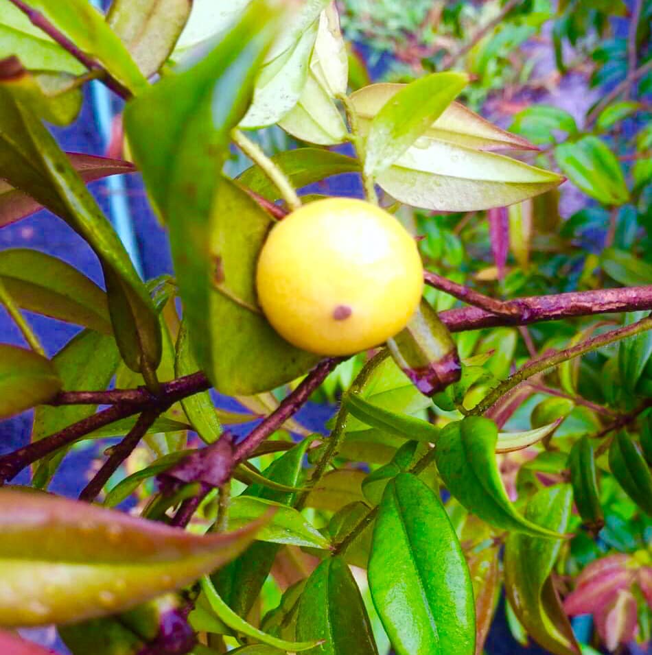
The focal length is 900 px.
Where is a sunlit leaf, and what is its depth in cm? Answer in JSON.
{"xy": [443, 125], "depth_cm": 14.4}
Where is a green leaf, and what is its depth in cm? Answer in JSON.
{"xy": [462, 179], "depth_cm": 13.9}
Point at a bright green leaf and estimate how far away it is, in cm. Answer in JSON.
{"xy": [479, 475], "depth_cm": 11.9}
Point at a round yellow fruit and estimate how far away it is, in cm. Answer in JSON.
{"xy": [339, 276], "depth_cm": 10.4}
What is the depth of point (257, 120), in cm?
12.5
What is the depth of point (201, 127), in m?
0.090
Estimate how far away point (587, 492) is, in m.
0.180
